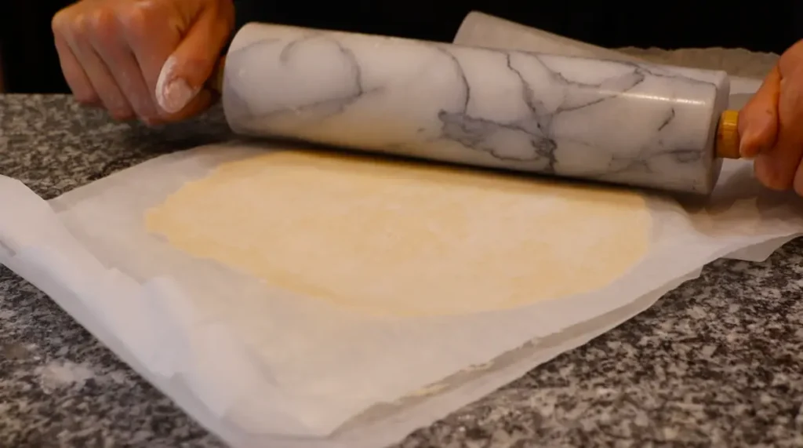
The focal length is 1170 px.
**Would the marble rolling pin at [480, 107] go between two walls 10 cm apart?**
Yes

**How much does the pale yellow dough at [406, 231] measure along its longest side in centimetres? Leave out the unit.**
24.0

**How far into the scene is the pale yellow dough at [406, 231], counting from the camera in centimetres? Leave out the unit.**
55.7

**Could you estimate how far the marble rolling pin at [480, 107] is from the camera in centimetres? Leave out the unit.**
60.7

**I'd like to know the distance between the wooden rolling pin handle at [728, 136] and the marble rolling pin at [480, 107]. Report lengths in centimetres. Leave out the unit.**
12.5

